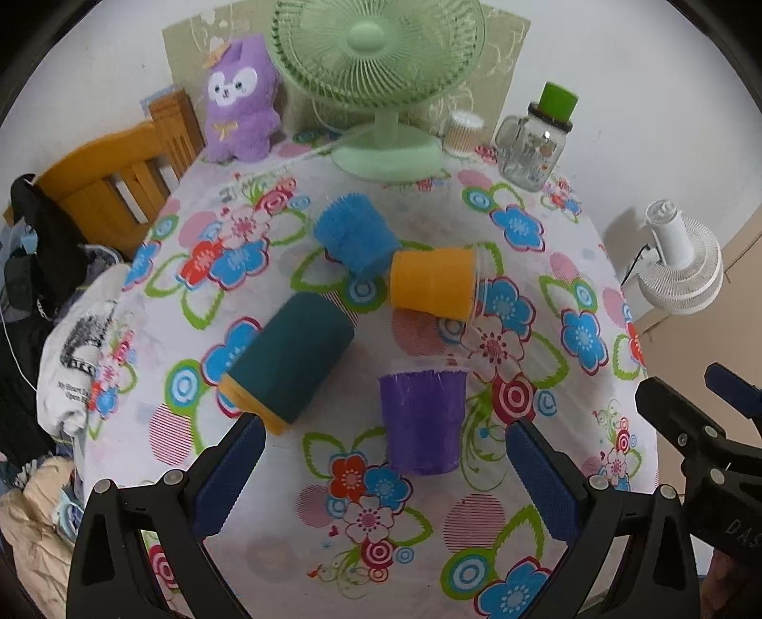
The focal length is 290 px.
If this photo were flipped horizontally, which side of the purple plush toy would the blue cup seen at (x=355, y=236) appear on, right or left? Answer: left
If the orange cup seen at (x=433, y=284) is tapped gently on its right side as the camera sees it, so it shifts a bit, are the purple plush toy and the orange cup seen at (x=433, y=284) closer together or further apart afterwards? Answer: closer together
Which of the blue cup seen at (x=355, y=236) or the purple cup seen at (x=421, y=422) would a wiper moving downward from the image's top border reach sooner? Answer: the blue cup
